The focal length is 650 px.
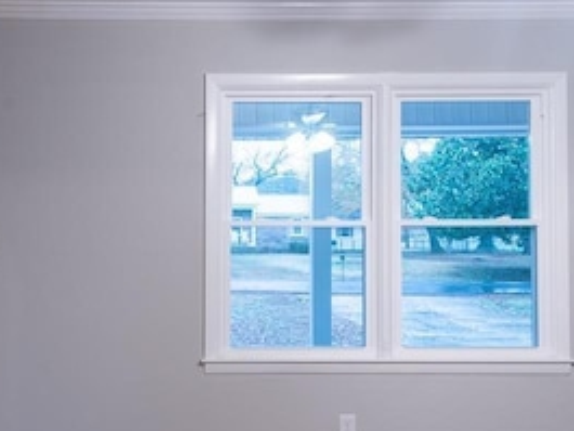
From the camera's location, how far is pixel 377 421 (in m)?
3.25

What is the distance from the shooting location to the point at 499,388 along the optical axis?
334 cm

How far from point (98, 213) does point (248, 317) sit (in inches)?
36.2

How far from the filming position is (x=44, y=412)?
2.99 metres

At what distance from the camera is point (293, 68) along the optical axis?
3377 millimetres

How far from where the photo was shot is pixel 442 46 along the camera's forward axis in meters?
3.51

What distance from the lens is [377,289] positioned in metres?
3.36

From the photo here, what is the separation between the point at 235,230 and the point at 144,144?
2.06ft

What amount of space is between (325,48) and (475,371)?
1771 millimetres

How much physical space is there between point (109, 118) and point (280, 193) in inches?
37.0

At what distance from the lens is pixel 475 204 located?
351cm

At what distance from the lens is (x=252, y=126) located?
3371mm

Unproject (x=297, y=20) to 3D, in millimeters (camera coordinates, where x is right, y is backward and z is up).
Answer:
(29, -3393, 954)

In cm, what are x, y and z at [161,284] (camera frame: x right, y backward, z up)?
(-63, -316, -35)

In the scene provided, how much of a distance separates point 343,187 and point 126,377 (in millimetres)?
1462

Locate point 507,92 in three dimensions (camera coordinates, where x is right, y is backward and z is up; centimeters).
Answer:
(108, -355, 60)

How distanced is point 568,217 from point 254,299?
161 cm

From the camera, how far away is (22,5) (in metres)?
3.17
